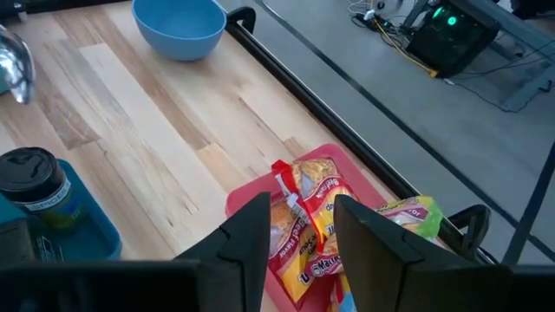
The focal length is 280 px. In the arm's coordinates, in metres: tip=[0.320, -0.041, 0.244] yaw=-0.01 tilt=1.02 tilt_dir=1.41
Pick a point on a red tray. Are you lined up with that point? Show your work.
Red tray: at (264, 185)
Spot straight below the gripper: (228, 309)
Error right in the picture ≈ 0.023 m
Error up in the picture ≈ 0.126 m
Picture right, in the arm's axes = (cos(yaw), sin(yaw)) = (cos(-0.01), sin(-0.01)) = (1.000, -0.010)
Picture up, in the arm's axes = (-sin(yaw), cos(yaw)) = (0.010, 1.000)
Move = error right · picture right + error up · picture up = 0.023 · (1.000, -0.010) + 0.126 · (0.010, 1.000) = (0.024, 0.126) m
Target = tip + move = (0.320, -0.041) + (0.024, 0.126) = (0.344, 0.085) m
Length of the move = √(0.024² + 0.126²) = 0.128 m
Lined up (within 0.02 m)? 0.128 ≥ 0.02, so no
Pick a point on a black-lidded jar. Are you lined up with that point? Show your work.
Black-lidded jar: at (35, 185)
Spot straight below the gripper: (228, 309)
Error right in the picture ≈ -0.179 m
Error up in the picture ≈ 0.068 m
Picture right, in the arm's axes = (cos(yaw), sin(yaw)) = (cos(-0.01), sin(-0.01)) = (1.000, -0.010)
Picture up, in the arm's axes = (-sin(yaw), cos(yaw)) = (0.010, 1.000)
Move = error right · picture right + error up · picture up = -0.179 · (1.000, -0.010) + 0.068 · (0.010, 1.000) = (-0.178, 0.070) m
Target = tip + move = (0.320, -0.041) + (-0.178, 0.070) = (0.142, 0.029) m
Length of the move = √((-0.178)² + 0.070²) = 0.191 m
Lined up (within 0.02 m)? 0.191 ≥ 0.02, so no
